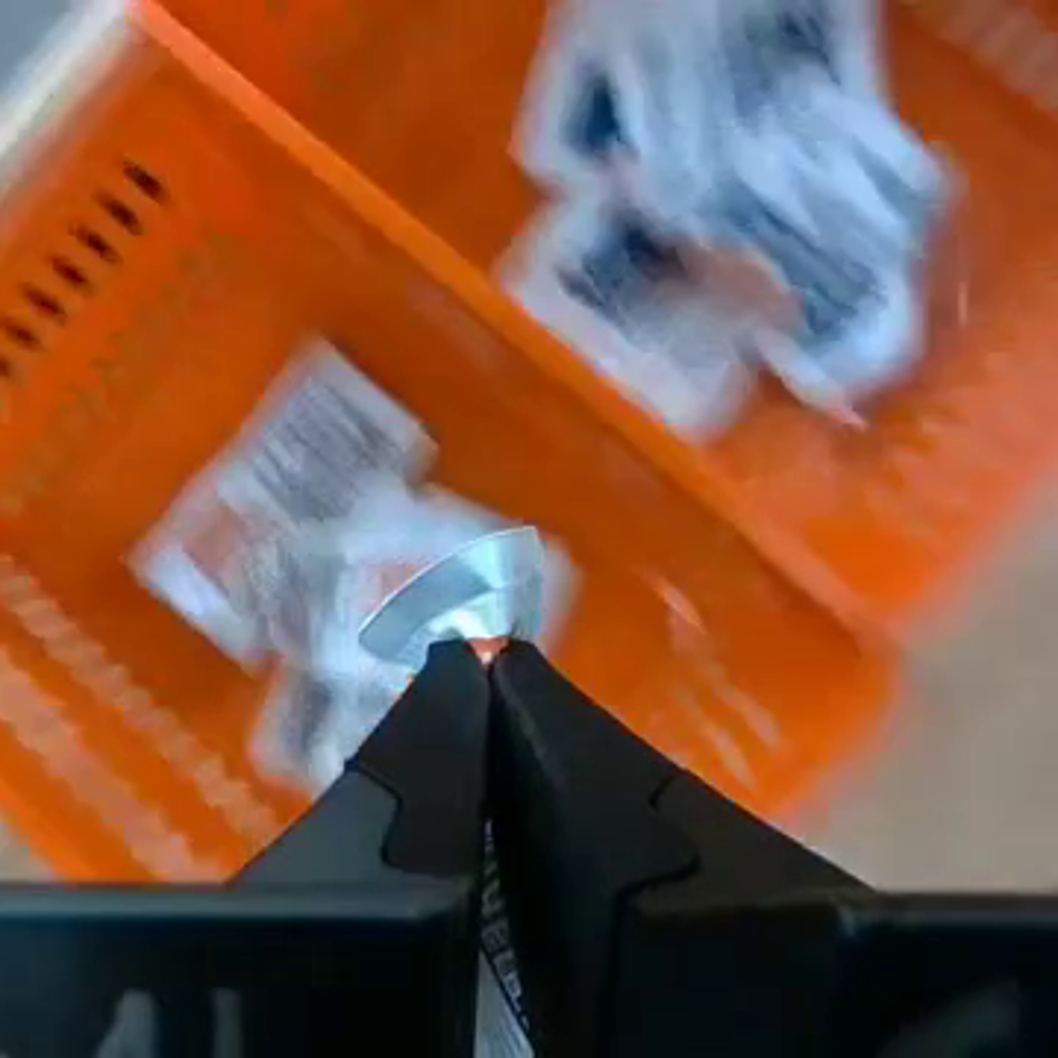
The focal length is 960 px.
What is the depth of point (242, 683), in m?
0.191
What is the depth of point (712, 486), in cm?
12.7
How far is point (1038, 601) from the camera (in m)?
0.176
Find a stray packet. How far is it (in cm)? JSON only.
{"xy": [330, 445], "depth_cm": 18.7}
